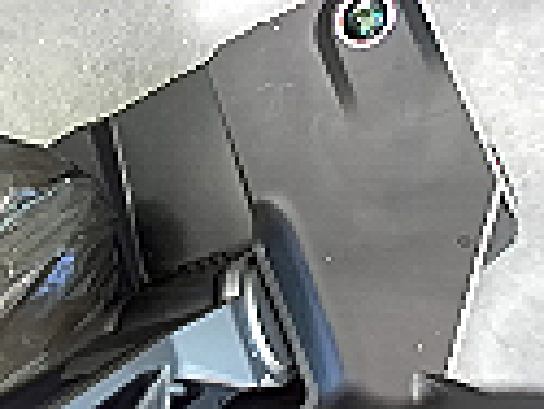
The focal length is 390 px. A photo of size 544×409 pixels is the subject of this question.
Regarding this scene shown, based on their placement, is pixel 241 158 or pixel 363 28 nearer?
pixel 363 28

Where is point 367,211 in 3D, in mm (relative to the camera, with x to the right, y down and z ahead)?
(93, 6, 393)

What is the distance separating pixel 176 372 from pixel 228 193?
224 millimetres

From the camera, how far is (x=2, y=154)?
355mm

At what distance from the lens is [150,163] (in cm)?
52.8

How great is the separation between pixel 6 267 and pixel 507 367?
2.378 ft

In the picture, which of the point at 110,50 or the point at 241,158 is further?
the point at 110,50

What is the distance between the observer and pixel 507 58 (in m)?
0.606

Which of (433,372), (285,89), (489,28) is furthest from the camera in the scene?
(489,28)

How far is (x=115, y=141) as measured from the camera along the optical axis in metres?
0.548

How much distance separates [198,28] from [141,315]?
1.829 feet

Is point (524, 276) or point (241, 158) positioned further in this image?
point (524, 276)

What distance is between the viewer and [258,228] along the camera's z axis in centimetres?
40.3

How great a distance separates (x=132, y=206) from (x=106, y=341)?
216mm

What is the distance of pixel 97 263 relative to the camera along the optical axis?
37.5 centimetres

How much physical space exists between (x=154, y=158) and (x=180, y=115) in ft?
0.227

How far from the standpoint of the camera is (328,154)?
1.327 ft

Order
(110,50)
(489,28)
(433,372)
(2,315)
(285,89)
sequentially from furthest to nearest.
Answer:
(110,50) > (489,28) > (285,89) > (433,372) > (2,315)

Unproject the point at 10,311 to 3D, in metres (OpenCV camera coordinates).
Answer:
(-0.220, 0.090, 0.315)

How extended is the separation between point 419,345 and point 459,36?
0.473 metres

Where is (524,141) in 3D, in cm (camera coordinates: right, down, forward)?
(37.2, -9.4, 61.6)

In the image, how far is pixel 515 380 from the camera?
65.9 cm

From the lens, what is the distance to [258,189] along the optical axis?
42.5cm
